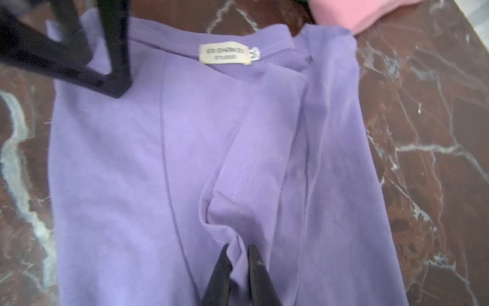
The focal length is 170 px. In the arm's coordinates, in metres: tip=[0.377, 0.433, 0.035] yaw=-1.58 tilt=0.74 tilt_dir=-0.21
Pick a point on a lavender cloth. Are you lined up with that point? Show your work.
Lavender cloth: pixel (226, 153)
Going straight down, the gripper lands at: (236, 252)
Offset right in the picture ≈ -0.004 m
Offset up in the picture ≈ 0.054 m
Picture right, in the arm's axes = (cos(yaw), sin(yaw)) = (cos(-1.58), sin(-1.58)) = (-0.009, -1.000)
Picture up, in the arm's axes = (-sin(yaw), cos(yaw)) = (1.000, -0.009)
Move = offset right × picture right + offset up × picture up = -0.004 × (-0.009, -1.000) + 0.054 × (1.000, -0.009) = (0.054, 0.004) m
New position = tip + move = (0.377, 0.433) + (0.054, 0.004) = (0.431, 0.437) m
Distance to move = √(0.054² + 0.004²) = 0.054 m
Lined up (within 0.02 m)? 0.054 ≥ 0.02, so no
